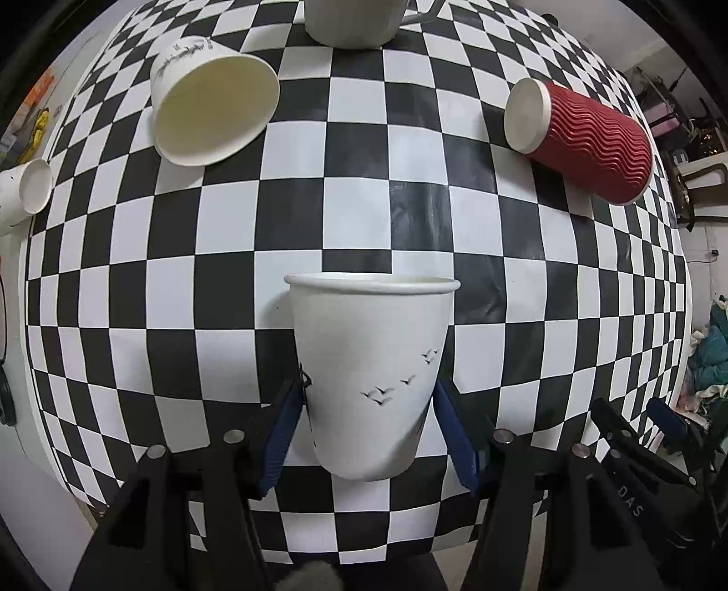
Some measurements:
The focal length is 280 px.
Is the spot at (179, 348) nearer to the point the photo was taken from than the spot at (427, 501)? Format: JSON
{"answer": true}

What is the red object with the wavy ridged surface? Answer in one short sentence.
It is a ridged paper cup lying on its side.

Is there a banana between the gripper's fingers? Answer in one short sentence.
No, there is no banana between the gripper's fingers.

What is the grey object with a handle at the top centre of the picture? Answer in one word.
Mug

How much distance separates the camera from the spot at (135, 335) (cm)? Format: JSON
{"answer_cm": 16.5}

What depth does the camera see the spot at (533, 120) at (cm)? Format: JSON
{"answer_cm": 13.9}

